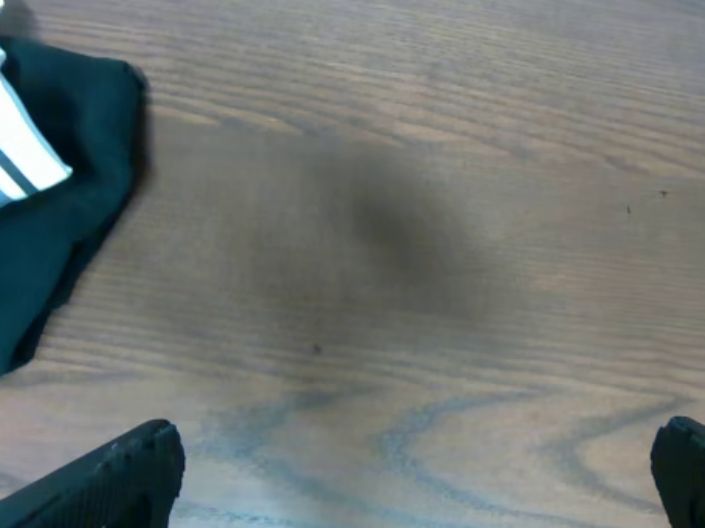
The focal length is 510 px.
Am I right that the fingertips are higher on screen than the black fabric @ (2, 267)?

no

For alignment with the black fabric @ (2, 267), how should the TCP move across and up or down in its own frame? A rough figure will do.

left by 0.23m; down by 0.05m

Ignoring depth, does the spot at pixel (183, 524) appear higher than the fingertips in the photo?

no

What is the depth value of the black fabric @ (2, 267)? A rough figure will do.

0.27m

